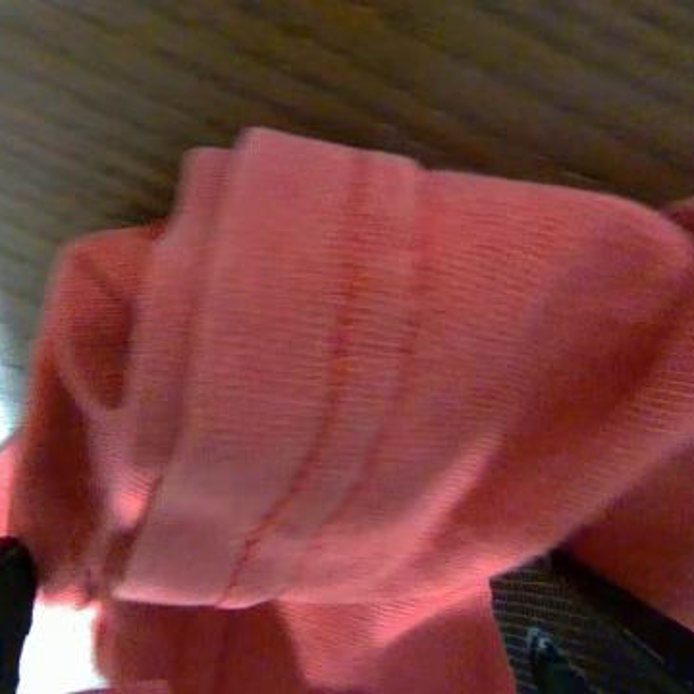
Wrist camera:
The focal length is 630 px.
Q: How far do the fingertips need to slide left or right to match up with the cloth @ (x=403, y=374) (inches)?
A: right: 0.6 in
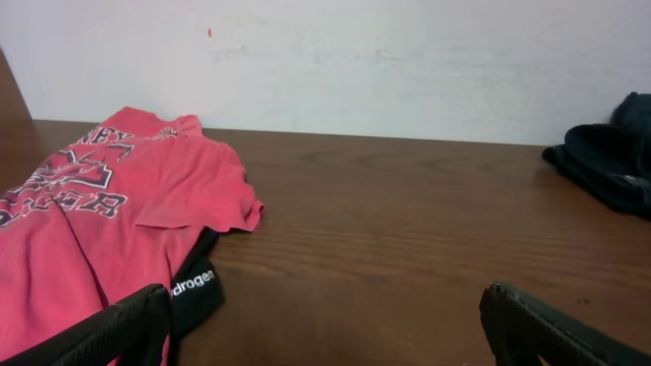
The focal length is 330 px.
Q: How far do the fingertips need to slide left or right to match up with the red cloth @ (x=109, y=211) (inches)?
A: left: 8.9 in
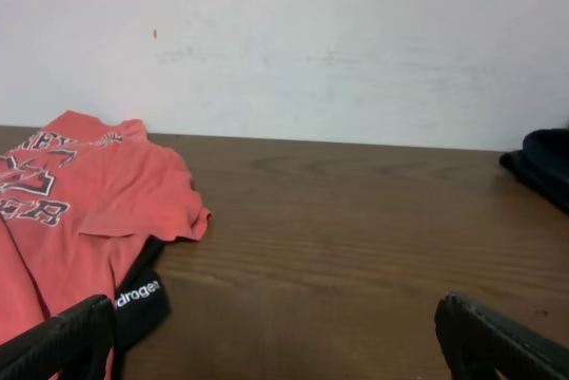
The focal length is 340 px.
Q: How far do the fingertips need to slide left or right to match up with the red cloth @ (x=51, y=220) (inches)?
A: left: 8.9 in
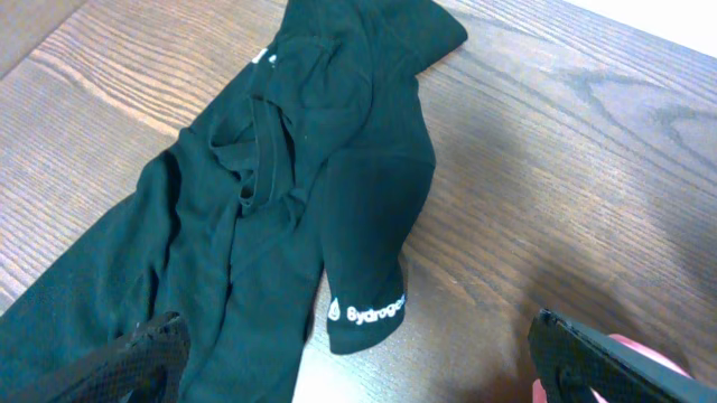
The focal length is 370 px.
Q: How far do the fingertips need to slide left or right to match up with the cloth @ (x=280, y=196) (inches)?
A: left: 2.6 in
